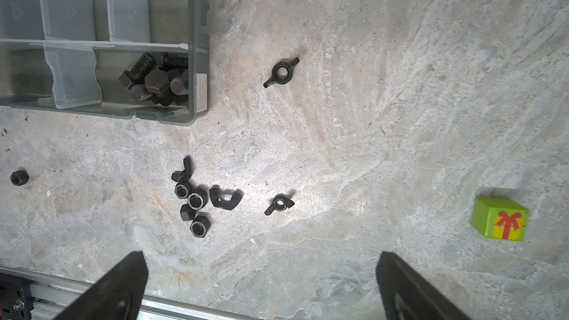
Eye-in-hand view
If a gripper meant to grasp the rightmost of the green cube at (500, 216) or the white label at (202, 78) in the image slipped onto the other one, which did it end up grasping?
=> The white label
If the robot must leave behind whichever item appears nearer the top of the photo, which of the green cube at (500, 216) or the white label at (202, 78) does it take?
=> The green cube
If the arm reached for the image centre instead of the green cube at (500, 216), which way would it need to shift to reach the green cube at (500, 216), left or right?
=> Right
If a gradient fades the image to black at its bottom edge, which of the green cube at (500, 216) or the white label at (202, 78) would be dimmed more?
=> The green cube
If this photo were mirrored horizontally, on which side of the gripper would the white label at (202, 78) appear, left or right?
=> Right
